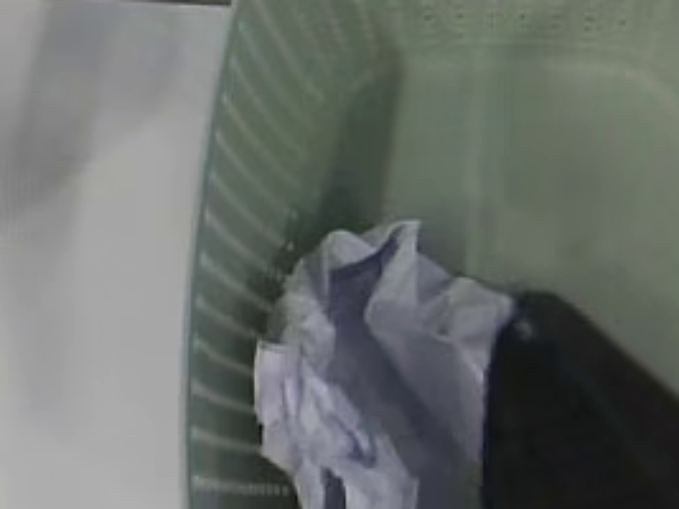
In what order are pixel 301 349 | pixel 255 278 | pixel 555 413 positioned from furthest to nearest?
pixel 255 278 > pixel 301 349 > pixel 555 413

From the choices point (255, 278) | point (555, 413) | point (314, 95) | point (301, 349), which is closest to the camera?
point (555, 413)

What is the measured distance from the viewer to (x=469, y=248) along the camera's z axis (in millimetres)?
405

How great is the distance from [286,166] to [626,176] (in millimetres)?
108

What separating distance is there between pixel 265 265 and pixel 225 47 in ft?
0.221

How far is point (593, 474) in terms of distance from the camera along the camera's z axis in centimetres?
9.8

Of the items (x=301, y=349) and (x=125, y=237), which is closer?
(x=301, y=349)

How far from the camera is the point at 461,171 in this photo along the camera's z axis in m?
0.412

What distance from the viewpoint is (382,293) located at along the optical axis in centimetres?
36.6

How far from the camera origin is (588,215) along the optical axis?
0.405 m

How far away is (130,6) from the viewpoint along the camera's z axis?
0.442 meters

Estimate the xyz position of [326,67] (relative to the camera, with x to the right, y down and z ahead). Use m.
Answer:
(-0.004, -0.060, 0.402)

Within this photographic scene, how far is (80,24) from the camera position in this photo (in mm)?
443

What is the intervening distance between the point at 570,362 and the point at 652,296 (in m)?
0.301

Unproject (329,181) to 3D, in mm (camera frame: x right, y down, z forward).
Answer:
(-3, -23, 411)

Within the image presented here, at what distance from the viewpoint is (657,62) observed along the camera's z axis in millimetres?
404

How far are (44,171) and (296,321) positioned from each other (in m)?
0.136

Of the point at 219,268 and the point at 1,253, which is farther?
the point at 1,253

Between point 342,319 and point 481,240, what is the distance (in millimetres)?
67

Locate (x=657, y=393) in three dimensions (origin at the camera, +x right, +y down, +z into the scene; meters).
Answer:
(0.024, 0.010, 0.102)

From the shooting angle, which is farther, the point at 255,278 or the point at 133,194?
the point at 133,194

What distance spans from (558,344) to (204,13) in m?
0.348

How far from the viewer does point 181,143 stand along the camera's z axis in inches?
16.87
